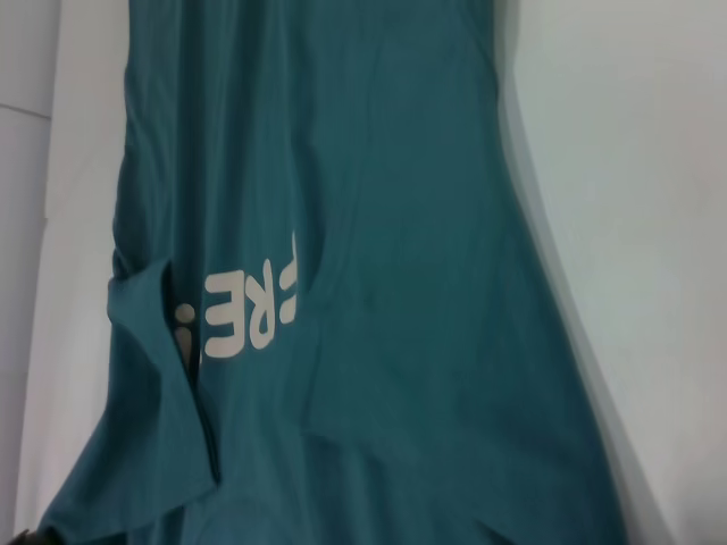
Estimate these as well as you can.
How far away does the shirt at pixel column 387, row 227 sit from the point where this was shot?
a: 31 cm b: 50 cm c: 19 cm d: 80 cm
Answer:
a
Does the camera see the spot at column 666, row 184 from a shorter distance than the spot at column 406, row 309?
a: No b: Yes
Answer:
b
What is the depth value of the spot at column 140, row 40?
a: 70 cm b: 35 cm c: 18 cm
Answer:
a
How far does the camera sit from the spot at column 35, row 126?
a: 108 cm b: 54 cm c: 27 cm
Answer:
a
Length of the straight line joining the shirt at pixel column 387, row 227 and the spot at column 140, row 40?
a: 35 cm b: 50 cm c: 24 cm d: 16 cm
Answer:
b
